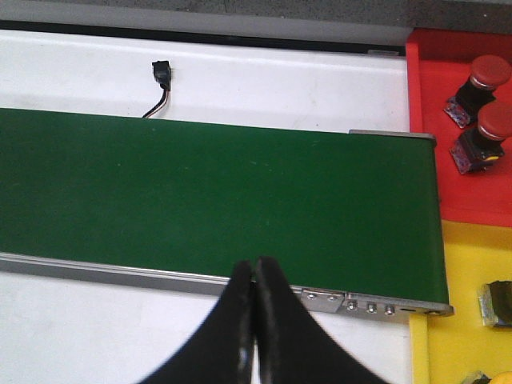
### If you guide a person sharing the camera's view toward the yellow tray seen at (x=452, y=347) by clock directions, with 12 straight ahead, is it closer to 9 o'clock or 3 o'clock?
3 o'clock.

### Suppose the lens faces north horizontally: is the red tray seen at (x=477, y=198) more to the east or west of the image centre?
East.

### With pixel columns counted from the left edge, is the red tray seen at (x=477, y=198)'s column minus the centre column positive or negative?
Positive.

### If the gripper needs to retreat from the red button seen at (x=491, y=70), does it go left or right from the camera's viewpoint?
Left.

